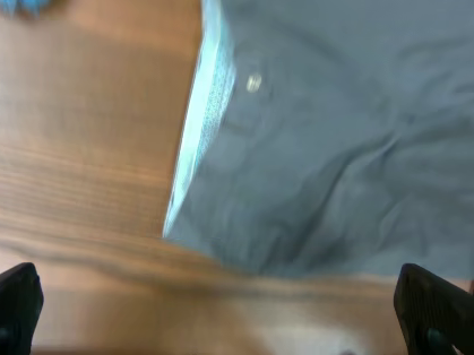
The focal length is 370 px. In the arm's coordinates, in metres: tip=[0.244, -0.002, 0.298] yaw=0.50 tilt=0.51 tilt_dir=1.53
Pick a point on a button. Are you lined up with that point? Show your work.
Button: pixel (255, 79)
Going straight down, the gripper lands at: (139, 175)
Offset right in the picture: about 0.134 m
Offset up in the picture: about 0.111 m
Picture right, in the arm's axes = (cos(yaw), sin(yaw)) = (cos(0.50), sin(0.50)) = (0.878, 0.479)
Picture up, in the arm's axes = (-sin(yaw), cos(yaw)) = (-0.479, 0.878)
Move = offset right * picture right + offset up * picture up = 0.134 * (0.878, 0.479) + 0.111 * (-0.479, 0.878) = (0.064, 0.162) m
New position = tip + move = (0.244, -0.002) + (0.064, 0.162) = (0.308, 0.160) m
Distance to move = sqrt(0.064^2 + 0.162^2) = 0.174 m
Lined up (within 0.02 m)? 0.174 >= 0.02, so no
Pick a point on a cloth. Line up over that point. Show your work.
Cloth: pixel (360, 178)
Going straight down, the gripper lands at: (139, 175)
Offset right in the picture: about 0.283 m
Offset up in the picture: about -0.009 m
Picture right, in the arm's axes = (cos(yaw), sin(yaw)) = (cos(0.50), sin(0.50)) = (0.878, 0.479)
Picture up, in the arm's axes = (-sin(yaw), cos(yaw)) = (-0.479, 0.878)
Move = offset right * picture right + offset up * picture up = 0.283 * (0.878, 0.479) + (-0.009) * (-0.479, 0.878) = (0.253, 0.128) m
New position = tip + move = (0.244, -0.002) + (0.253, 0.128) = (0.497, 0.126) m
Distance to move = sqrt(0.253^2 + 0.128^2) = 0.284 m
Lined up before the move (within 0.02 m)? 0.284 >= 0.02, so no
